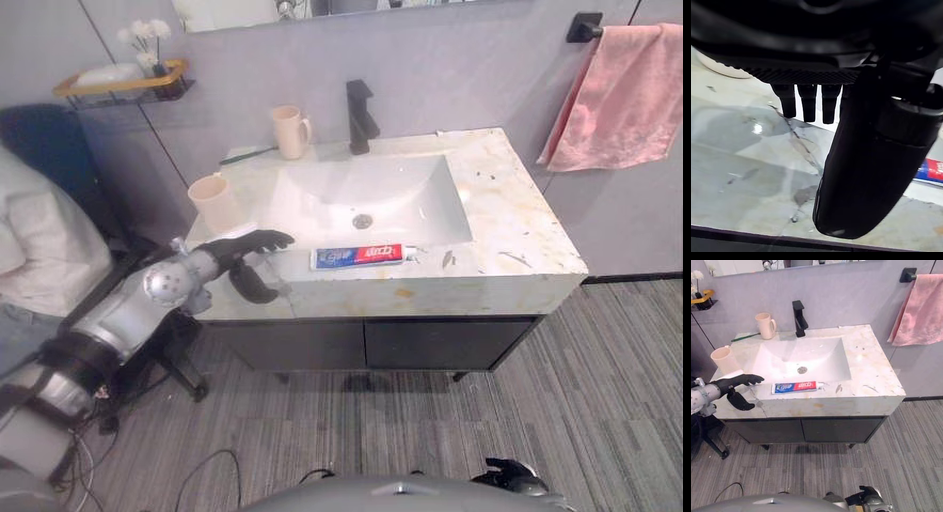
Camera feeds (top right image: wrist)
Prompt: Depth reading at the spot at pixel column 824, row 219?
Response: around 6.4 cm

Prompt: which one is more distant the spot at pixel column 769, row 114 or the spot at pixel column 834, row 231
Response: the spot at pixel column 769, row 114

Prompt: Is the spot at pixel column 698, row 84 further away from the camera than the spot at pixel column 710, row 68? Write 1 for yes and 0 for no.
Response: 0

